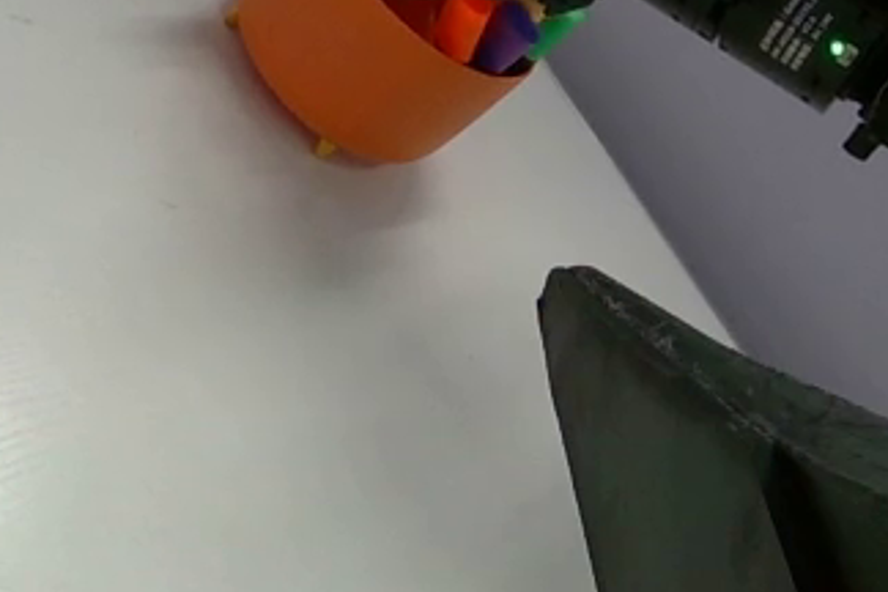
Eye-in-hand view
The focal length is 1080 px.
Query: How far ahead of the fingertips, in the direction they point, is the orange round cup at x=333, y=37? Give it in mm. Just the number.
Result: 291
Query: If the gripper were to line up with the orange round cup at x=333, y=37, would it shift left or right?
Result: right
